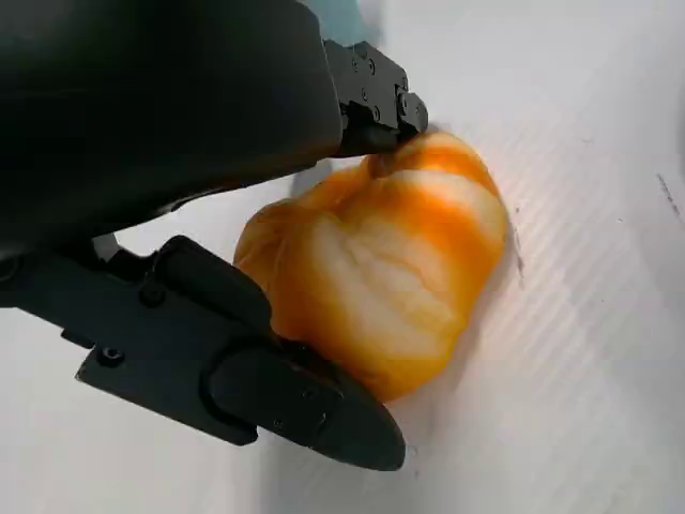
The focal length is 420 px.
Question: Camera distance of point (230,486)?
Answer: 165 mm.

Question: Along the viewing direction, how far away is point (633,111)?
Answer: 141 mm.

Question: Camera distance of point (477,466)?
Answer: 120 mm.

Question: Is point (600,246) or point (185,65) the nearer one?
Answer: Point (185,65).

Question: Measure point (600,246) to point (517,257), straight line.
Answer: 25 mm.

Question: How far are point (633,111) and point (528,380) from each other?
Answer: 98 mm.

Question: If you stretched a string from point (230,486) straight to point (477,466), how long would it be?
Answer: 100 mm.

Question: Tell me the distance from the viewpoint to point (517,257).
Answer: 141 mm.

